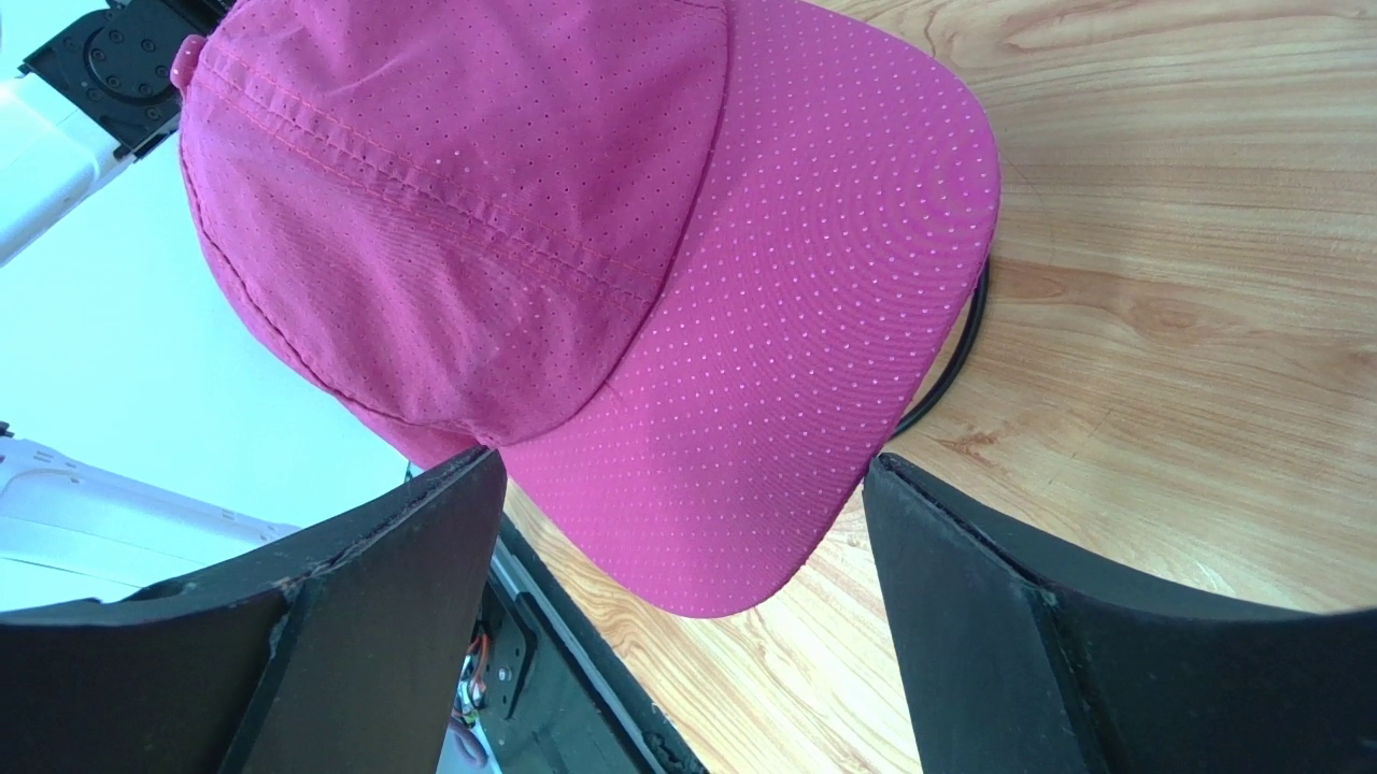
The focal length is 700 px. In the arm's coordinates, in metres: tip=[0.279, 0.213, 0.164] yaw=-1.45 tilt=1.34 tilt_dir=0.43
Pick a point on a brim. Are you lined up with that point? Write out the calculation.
Brim: at (695, 476)
Where the gripper would land if it went straight down: (751, 474)
Gap right in the picture ≈ -0.014 m
Gap up in the picture ≈ 0.001 m
Picture right, in the arm's axes = (cos(yaw), sin(yaw)) = (cos(-1.45), sin(-1.45)) = (0.121, -0.993)
Picture up, in the arm's axes = (-sin(yaw), cos(yaw)) = (0.993, 0.121)
Move = gap right · picture right + gap up · picture up = -0.014 · (0.121, -0.993) + 0.001 · (0.993, 0.121) = (-0.001, 0.014) m
Target = tip + move = (0.279, 0.213) + (-0.001, 0.014) = (0.278, 0.227) m
Distance to move = √((-0.001)² + 0.014²) = 0.014 m
Lined up (within 0.02 m)? 0.014 < 0.02, so yes
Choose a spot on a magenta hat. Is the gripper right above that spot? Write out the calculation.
Magenta hat: at (595, 224)
Where the gripper would land if it went straight down: (751, 474)
Gap right in the picture ≈ -0.016 m
Gap up in the picture ≈ 0.061 m
Picture right, in the arm's axes = (cos(yaw), sin(yaw)) = (cos(-1.45), sin(-1.45)) = (0.121, -0.993)
Picture up, in the arm's axes = (-sin(yaw), cos(yaw)) = (0.993, 0.121)
Move = gap right · picture right + gap up · picture up = -0.016 · (0.121, -0.993) + 0.061 · (0.993, 0.121) = (0.059, 0.023) m
Target = tip + move = (0.279, 0.213) + (0.059, 0.023) = (0.338, 0.236) m
Distance to move = √(0.059² + 0.023²) = 0.063 m
Lined up (within 0.02 m)? 0.063 ≥ 0.02, so no
